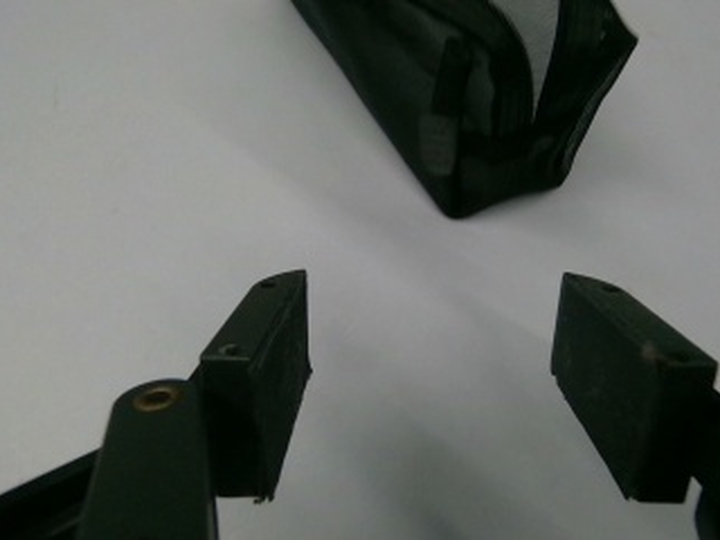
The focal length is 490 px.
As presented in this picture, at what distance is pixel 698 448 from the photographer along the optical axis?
0.068m

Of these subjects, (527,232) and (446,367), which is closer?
(446,367)

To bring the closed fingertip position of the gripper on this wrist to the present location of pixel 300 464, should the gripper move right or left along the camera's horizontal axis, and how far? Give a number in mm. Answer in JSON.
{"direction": "left", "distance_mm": 30}

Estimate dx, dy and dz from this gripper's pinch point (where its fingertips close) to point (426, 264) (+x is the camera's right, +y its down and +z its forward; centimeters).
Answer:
(0.9, -0.8, 5.5)

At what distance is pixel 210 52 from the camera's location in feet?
0.821

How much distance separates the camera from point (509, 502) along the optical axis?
124mm

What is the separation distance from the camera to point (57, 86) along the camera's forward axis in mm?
239

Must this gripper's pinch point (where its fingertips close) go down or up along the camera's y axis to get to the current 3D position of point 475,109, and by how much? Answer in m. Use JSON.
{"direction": "up", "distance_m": 0.056}

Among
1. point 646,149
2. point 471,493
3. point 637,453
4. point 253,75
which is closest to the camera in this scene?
point 637,453

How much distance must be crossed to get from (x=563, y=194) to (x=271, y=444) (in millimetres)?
151

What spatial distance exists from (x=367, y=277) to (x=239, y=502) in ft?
0.253

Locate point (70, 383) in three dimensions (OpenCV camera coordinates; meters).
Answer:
(-0.086, 0.034, 0.150)

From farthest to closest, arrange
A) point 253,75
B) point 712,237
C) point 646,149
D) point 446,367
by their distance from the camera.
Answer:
1. point 253,75
2. point 646,149
3. point 712,237
4. point 446,367

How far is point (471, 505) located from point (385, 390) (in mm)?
38

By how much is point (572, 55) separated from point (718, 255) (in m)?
0.087

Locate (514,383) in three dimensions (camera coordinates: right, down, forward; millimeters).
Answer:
(45, 33, 141)

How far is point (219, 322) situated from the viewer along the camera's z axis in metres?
0.159

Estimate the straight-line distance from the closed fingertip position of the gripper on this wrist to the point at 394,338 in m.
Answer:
0.043

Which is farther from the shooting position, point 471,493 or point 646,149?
point 646,149

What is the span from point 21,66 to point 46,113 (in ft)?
0.151

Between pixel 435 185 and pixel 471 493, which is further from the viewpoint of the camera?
pixel 435 185

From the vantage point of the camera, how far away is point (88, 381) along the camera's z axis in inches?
5.92

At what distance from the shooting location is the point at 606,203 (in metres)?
0.178

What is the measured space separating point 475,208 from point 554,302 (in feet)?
0.145

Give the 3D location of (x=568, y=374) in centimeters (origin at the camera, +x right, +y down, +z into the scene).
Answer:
(4.1, 2.0, 9.3)

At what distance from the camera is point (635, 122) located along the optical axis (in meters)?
0.204

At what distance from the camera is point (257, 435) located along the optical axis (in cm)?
7.2
